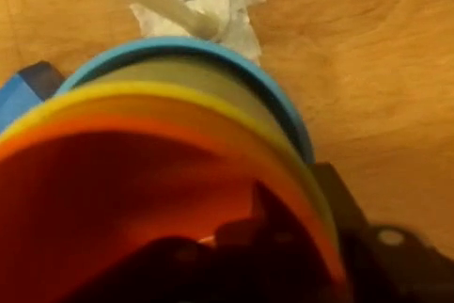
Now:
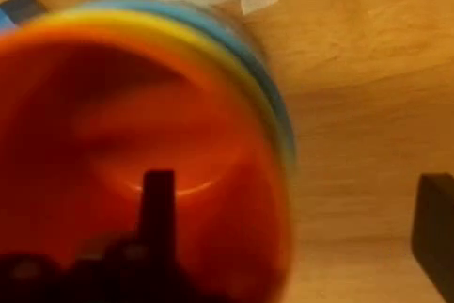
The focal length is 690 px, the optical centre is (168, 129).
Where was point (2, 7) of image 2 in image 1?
[21, 74]
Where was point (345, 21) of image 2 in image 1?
[320, 87]
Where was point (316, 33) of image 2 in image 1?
[294, 97]
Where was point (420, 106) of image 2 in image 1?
[390, 165]
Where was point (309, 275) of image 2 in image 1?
out of view
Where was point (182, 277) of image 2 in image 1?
on the gripper
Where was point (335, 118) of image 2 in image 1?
hidden
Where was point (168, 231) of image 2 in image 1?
on the gripper
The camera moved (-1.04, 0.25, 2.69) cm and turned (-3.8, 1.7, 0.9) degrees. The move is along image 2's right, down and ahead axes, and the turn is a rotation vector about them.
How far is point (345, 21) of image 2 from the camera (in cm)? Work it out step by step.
Match in image 1: (320, 87)
Lens distortion: small
Corrected for the turn = (320, 87) rotated by (3.8, -1.7, -0.9) degrees = (299, 39)
Parallax in x = 299 - 345 = -46 px
Pixels from centre = 299 - 168 = 131 px
Depth = (focal length * move right - pixels from centre * move ahead) / parallax = (690 * (-1.04) - 131 * 2.69) / (-46) = (-717.6 - 352.39) / (-46) = -1069.99 / (-46) = 23.3 cm
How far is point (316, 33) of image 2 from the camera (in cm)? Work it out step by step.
Match in image 1: (294, 97)
Lens distortion: small
Corrected for the turn = (294, 97) rotated by (3.8, -1.7, -0.9) degrees = (273, 49)
Parallax in x = 273 - 316 = -43 px
Pixels from centre = 273 - 168 = 105 px
Depth = (focal length * move right - pixels from centre * move ahead) / parallax = (690 * (-1.04) - 105 * 2.69) / (-43) = (-717.6 - 282.45) / (-43) = -1000.05 / (-43) = 23.3 cm
